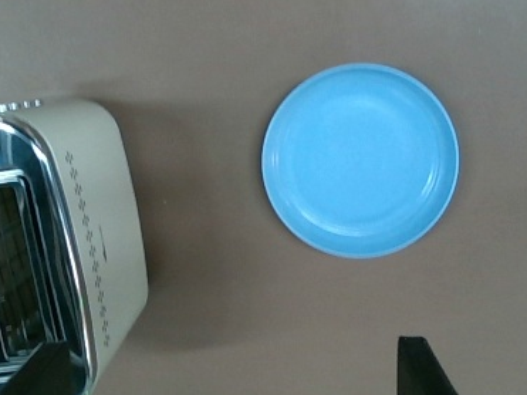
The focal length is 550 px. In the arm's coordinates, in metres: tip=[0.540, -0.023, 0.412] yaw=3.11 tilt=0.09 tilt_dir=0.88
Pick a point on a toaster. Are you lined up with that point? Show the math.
Toaster: at (4, 219)
Where the gripper would land: (284, 138)
Error right in the image ≈ -0.217 m
Error up in the image ≈ -0.038 m
Image right, in the arm's axes = (cos(yaw), sin(yaw)) = (cos(3.11), sin(3.11)) = (-1.000, 0.032)
Image up, in the arm's axes = (-sin(yaw), cos(yaw)) = (-0.032, -1.000)
Move = error right × image right + error up × image up = -0.217 × (-1.000, 0.032) + (-0.038) × (-0.032, -1.000) = (0.218, 0.031) m
Target = tip + move = (0.540, -0.023) + (0.218, 0.031) = (0.758, 0.008) m
Length of the move = √(0.218² + 0.031²) = 0.220 m
Lined up (within 0.02 m)? 0.220 ≥ 0.02, so no
